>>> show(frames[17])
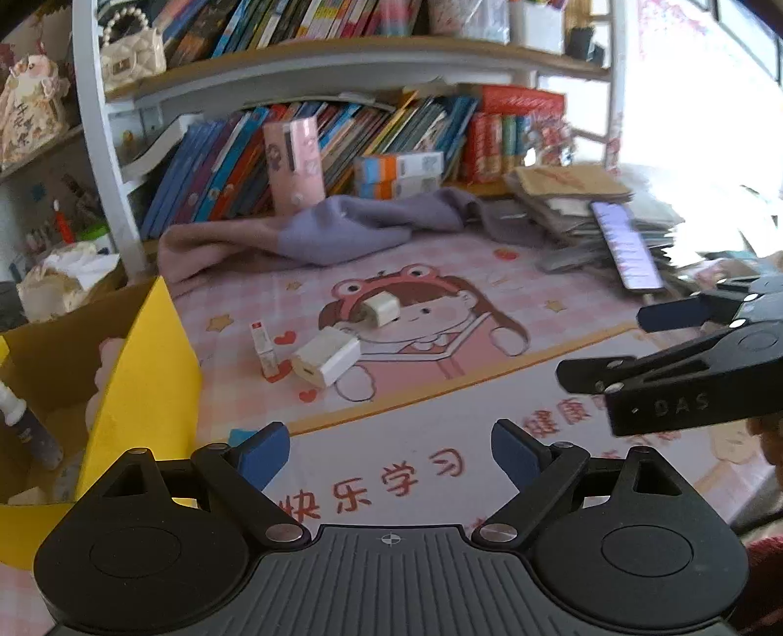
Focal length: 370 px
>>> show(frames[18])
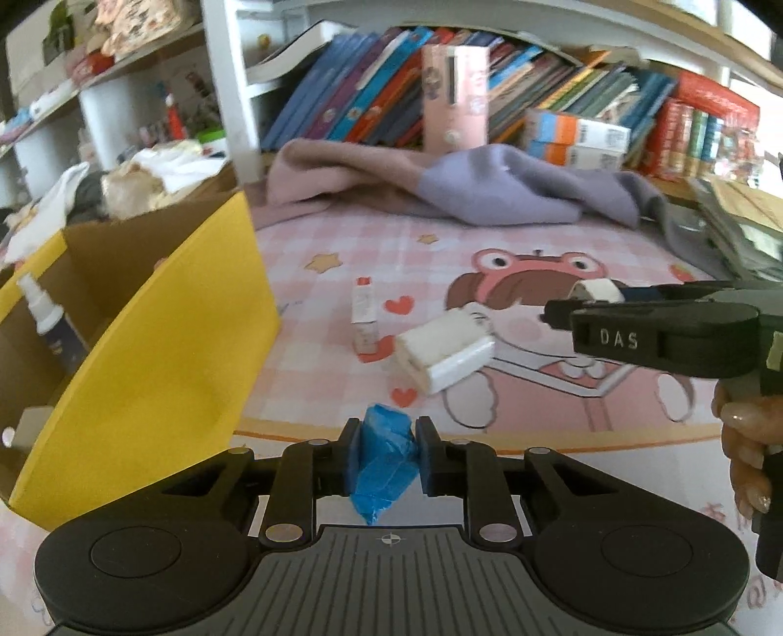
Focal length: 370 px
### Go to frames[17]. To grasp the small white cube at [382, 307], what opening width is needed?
Looks like 3.7 cm.

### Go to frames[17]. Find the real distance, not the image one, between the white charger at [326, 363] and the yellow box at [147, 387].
15.0 cm or so.

